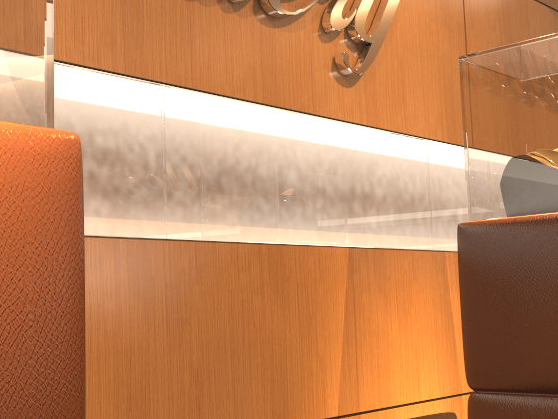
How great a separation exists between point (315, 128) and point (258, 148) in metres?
0.28

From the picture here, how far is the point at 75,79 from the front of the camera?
82.1 inches

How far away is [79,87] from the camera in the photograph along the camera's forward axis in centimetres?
209

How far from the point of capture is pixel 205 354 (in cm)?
230

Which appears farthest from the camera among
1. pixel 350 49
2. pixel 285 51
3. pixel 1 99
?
pixel 350 49

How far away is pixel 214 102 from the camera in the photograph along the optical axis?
7.94 feet

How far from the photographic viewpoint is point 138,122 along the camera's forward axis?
87.2 inches

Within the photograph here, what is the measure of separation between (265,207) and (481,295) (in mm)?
665

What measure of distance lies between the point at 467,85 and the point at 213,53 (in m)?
0.78

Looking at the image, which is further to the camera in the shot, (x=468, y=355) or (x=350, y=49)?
(x=350, y=49)

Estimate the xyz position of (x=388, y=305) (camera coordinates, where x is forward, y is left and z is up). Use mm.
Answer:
(2916, -360, -315)

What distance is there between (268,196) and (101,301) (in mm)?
659

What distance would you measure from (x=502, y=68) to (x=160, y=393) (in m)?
1.33

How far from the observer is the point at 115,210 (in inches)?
84.1

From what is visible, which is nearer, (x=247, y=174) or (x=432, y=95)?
(x=247, y=174)

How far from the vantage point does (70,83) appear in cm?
207

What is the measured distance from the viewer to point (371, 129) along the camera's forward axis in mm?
2952

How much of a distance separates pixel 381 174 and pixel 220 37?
0.81 metres

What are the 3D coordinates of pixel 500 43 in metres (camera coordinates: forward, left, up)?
(3.69, -0.92, 0.69)

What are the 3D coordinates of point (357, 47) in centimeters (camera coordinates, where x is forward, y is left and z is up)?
(293, -26, 54)

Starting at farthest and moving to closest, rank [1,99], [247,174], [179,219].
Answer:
1. [247,174]
2. [179,219]
3. [1,99]

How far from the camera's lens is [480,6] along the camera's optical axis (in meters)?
3.59

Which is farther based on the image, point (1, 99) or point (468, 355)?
point (468, 355)
